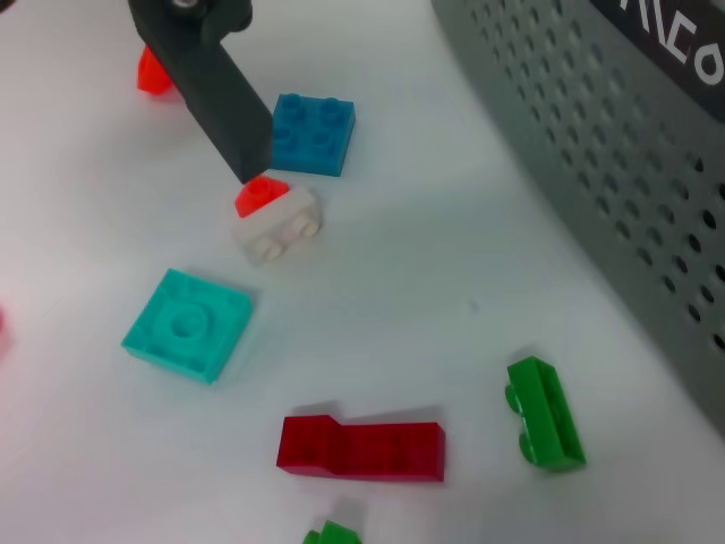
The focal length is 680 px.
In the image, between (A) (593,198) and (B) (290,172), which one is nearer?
(A) (593,198)

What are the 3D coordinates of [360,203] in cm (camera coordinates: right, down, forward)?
(-0.3, -2.8, 26.2)

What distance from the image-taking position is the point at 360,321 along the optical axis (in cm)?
23.7

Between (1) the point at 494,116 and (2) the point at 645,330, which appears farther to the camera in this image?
(1) the point at 494,116

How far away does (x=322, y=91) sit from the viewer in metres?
0.293

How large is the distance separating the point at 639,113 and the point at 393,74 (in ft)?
0.477

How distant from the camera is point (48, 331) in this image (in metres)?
0.244

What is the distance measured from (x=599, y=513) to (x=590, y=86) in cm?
12.0

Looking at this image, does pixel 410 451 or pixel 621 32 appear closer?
pixel 621 32

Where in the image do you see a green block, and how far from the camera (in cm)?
(546, 414), 20.1 cm

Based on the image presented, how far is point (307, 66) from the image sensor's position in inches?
11.87

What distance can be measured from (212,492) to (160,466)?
0.064 ft

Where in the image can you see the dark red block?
(360, 449)

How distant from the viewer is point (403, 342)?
0.759 ft

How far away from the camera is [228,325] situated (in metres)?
0.230

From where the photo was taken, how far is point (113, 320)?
244mm

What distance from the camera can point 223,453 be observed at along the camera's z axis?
0.711 ft

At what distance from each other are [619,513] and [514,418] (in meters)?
0.039

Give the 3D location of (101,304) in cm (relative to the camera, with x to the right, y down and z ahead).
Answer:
(-9.6, 1.0, 24.8)
